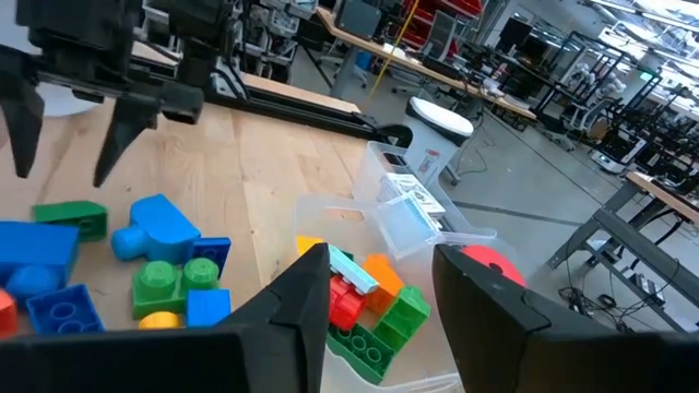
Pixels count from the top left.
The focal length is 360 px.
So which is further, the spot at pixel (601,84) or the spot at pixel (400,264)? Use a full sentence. In this photo, of the spot at pixel (601,84) and the spot at pixel (400,264), the more distant one is the spot at pixel (601,84).
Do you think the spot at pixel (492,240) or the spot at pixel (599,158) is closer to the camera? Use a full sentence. When the spot at pixel (492,240) and the spot at pixel (599,158) are compared by distance to the camera, the closer is the spot at pixel (492,240).
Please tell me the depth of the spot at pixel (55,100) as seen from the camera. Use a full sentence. In camera coordinates, the spot at pixel (55,100) has a depth of 0.40 meters.
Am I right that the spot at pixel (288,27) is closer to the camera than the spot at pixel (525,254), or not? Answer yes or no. yes
